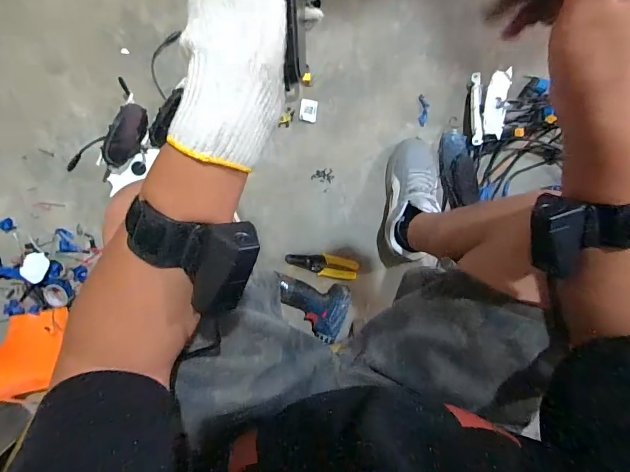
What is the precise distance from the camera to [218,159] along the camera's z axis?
0.242 metres

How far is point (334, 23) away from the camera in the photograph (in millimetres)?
797

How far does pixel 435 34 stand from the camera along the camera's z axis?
848 mm

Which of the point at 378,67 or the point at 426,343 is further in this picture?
the point at 378,67

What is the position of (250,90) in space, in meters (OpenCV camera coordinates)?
(-0.038, -0.086, 0.228)

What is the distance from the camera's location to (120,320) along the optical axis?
0.289m

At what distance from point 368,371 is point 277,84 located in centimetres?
40.3

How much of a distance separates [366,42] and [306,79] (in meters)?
0.152

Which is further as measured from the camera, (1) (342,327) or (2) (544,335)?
(1) (342,327)

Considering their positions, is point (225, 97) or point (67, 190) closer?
point (225, 97)

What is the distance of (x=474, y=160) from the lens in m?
0.862

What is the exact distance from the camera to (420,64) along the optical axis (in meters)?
0.853

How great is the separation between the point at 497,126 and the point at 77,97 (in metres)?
0.872

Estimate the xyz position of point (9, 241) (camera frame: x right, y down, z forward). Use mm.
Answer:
(-615, 12, 776)

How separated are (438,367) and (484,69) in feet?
2.270

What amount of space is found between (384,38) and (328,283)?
0.544 meters

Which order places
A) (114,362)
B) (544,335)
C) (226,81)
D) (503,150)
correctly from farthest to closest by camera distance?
(503,150)
(544,335)
(114,362)
(226,81)

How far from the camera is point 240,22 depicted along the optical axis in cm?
21.4

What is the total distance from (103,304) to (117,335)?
26 mm

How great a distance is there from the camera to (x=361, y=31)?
2.671ft

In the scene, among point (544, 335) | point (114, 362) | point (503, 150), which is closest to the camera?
point (114, 362)

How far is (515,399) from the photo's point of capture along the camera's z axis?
392 millimetres

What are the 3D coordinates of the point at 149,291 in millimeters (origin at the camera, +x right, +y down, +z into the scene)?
(-122, 41, 285)
